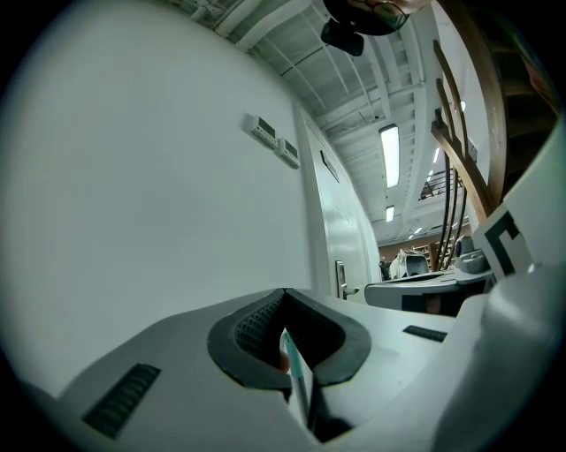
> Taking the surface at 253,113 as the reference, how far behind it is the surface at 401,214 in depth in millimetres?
3367
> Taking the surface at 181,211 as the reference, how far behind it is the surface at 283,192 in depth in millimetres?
198
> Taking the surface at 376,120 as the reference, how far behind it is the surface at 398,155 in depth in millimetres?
279
